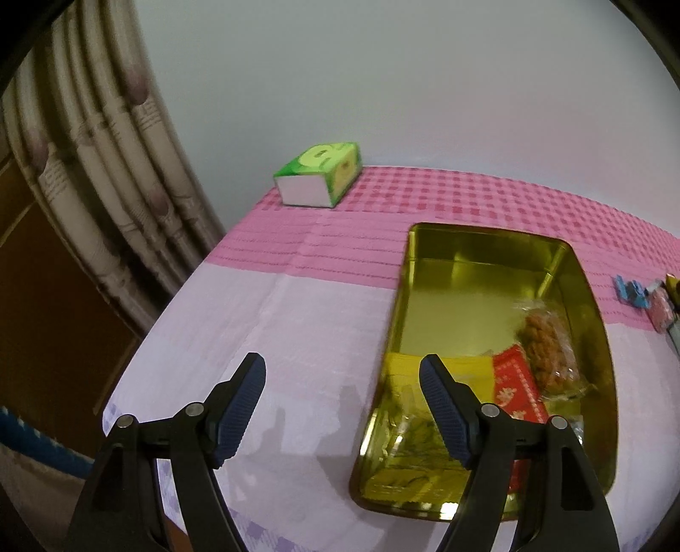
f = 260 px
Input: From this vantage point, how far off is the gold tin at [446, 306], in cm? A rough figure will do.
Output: 23 centimetres
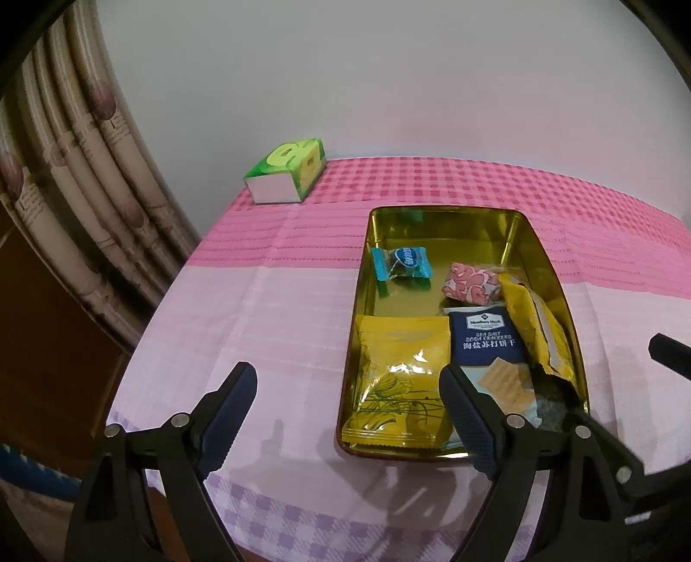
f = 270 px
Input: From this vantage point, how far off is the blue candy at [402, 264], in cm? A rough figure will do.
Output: 26 centimetres
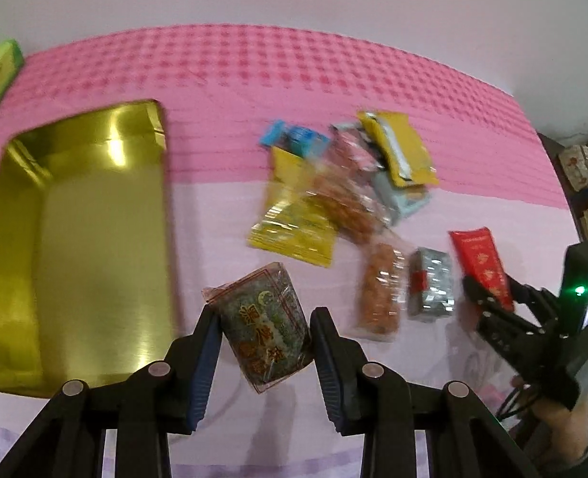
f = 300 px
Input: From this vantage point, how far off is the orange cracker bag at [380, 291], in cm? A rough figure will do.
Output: 23 centimetres
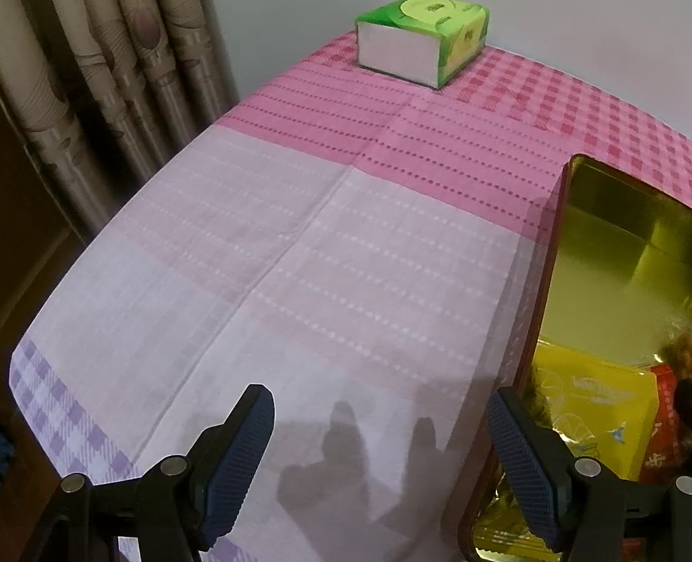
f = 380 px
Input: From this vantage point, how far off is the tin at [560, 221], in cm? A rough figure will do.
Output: 17 centimetres
